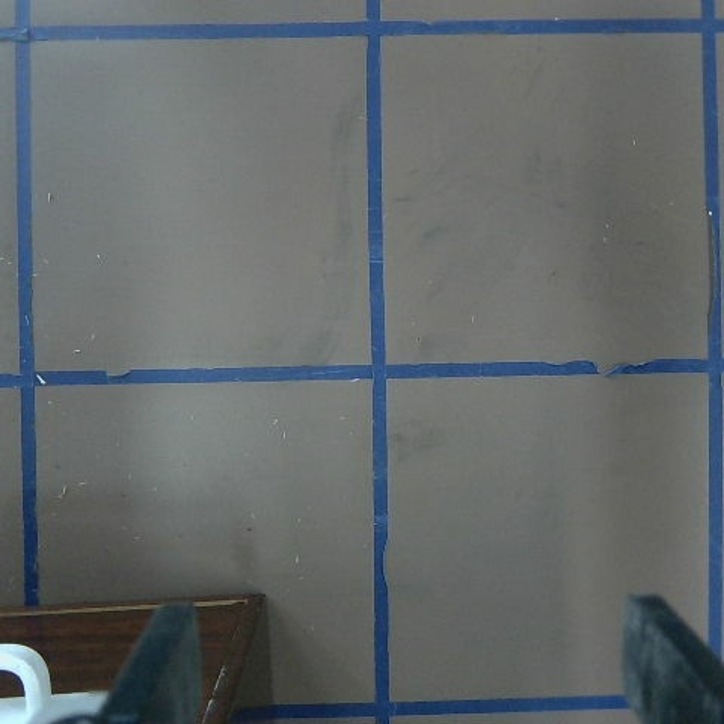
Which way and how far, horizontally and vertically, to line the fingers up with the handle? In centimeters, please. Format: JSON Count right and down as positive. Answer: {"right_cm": -18.5, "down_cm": 11.5}
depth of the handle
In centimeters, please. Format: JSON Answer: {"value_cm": 36.0}
